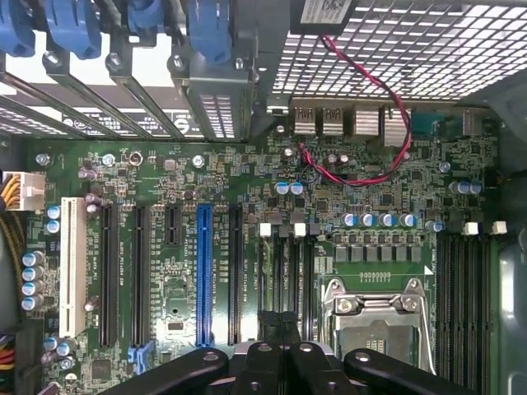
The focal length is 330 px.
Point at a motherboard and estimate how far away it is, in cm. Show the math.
Position in the image: (206, 234)
Opposite edges: (42, 267), (437, 256)
Span in the image = sqrt((437 - 42)**2 + (267 - 256)**2) = 395 px
Physical span ~ 26.7 cm
Depth = focal length * physical span / span in the image = 330 * 26.7 / 395 = 22.3 cm
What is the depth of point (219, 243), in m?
0.22
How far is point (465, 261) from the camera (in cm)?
22.7
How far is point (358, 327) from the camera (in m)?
0.22
